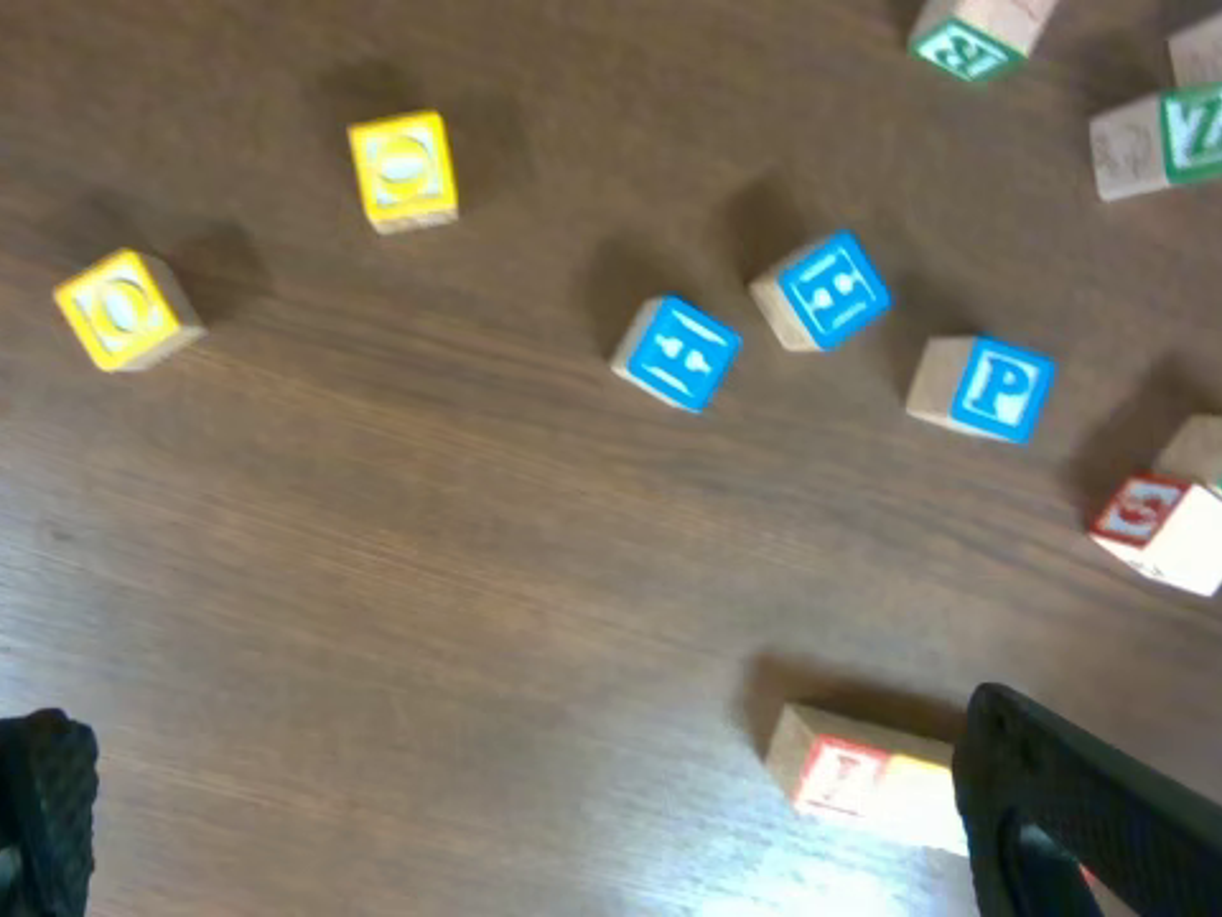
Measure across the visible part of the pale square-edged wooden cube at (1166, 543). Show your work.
Physical span ≈ 3.6 cm
Opposite edges: (1145, 574), (1205, 488)
Span in pixels = √((1205 − 1145)² + (574 − 488)²) = 105 px
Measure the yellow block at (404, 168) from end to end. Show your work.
Physical span ≈ 3.5 cm
Opposite edges: (394, 117), (416, 227)
Span in pixels = √((416 − 394)² + (227 − 117)²) = 112 px
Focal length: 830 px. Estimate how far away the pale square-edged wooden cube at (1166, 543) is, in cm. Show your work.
Distance from the camera = focal length × physical span ÷ span in pixels = 830 × 3.6 ÷ 105 = 28.5 cm
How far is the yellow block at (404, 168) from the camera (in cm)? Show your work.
Distance from the camera = focal length × physical span ÷ span in pixels = 830 × 3.5 ÷ 112 = 25.9 cm
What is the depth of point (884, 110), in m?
0.30
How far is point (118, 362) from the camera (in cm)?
27.4
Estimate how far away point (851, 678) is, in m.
0.33
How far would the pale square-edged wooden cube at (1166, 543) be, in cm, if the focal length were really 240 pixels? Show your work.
Distance from the camera = focal length × physical span ÷ span in pixels = 240 × 3.6 ÷ 105 = 8.2 cm
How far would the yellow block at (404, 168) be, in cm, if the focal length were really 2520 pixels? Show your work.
Distance from the camera = focal length × physical span ÷ span in pixels = 2520 × 3.5 ÷ 112 = 78.8 cm
